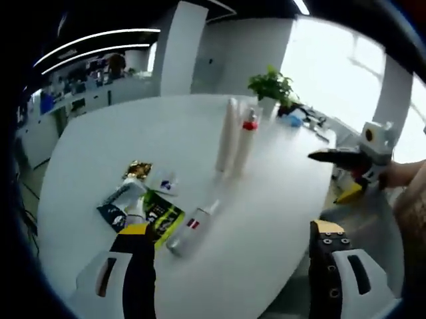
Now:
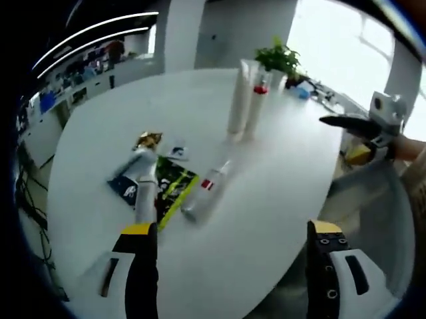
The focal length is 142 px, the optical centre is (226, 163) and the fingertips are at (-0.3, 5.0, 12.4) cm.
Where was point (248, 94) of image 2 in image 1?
[237, 132]
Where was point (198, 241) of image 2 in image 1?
[183, 275]
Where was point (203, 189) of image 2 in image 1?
[188, 227]
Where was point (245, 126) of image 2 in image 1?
[233, 165]
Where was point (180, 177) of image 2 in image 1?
[167, 212]
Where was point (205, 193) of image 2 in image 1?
[190, 231]
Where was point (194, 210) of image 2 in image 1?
[179, 247]
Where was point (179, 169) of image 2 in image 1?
[166, 204]
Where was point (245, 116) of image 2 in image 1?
[233, 155]
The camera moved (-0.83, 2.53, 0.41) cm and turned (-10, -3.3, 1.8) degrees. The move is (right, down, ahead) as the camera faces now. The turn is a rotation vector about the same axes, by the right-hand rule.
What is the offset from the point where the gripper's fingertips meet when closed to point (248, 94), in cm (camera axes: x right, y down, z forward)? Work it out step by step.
Match in image 1: (237, 132)
Lens distortion: too large to triangulate
Estimated depth ~ 24.0 cm
Right of the camera ~ 4.1 cm
Down from the camera ~ -12.9 cm
From the fingertips = (right, down, depth) - fingertips = (4.1, -12.9, 24.0) - (-0.3, 5.0, 12.4) = (4.4, -17.9, 11.6) cm
Would closing now pinch that exact spot? no
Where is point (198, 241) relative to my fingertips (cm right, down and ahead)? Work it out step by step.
Match in image 1: (183, 275)
Lens distortion: too large to triangulate
Estimated depth ~ 16.7 cm
Right of the camera ~ -3.9 cm
Down from the camera ~ 10.5 cm
From the fingertips = (right, down, depth) - fingertips = (-3.9, 10.5, 16.7) - (-0.3, 5.0, 12.4) = (-3.6, 5.5, 4.3) cm
Would closing now pinch that exact spot? no
